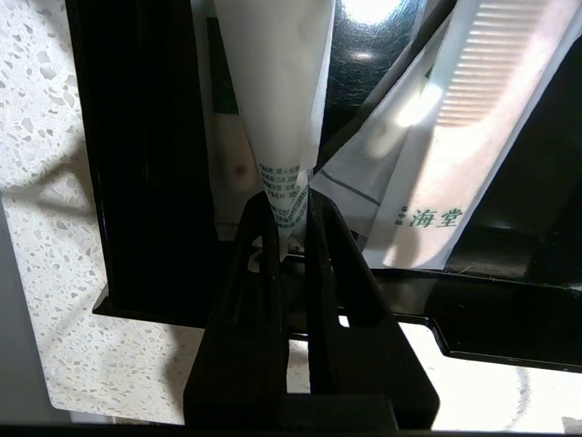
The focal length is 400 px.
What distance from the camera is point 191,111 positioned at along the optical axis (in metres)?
0.148

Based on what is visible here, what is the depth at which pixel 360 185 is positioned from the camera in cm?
14.7

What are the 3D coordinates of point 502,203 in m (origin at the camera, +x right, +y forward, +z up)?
(0.083, 0.164, 0.006)

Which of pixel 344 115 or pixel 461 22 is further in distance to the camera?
pixel 344 115

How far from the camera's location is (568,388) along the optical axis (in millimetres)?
236

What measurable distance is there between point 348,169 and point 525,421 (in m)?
0.215

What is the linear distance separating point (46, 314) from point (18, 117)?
11.2cm

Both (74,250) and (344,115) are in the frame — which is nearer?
(344,115)

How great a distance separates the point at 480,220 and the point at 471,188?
0.026 meters

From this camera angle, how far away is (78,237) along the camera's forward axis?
18.1 centimetres

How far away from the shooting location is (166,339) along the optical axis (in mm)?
216

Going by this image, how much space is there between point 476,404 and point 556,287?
0.099 m

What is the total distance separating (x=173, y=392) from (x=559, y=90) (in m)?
0.243

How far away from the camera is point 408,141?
0.134 metres

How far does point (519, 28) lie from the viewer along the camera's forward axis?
0.112 meters

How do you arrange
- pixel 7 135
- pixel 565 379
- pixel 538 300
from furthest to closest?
pixel 565 379 → pixel 538 300 → pixel 7 135

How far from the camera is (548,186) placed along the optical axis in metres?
0.161

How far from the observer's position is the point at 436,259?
172 millimetres

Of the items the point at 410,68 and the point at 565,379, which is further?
the point at 565,379

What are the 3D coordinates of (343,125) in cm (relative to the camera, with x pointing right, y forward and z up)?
(1.9, 14.5, 3.3)

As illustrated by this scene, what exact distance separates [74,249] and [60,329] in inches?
2.41

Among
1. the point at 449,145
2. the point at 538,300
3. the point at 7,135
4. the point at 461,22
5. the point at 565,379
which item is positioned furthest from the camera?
the point at 565,379

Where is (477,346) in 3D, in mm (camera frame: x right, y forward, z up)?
(67, 150, -46)
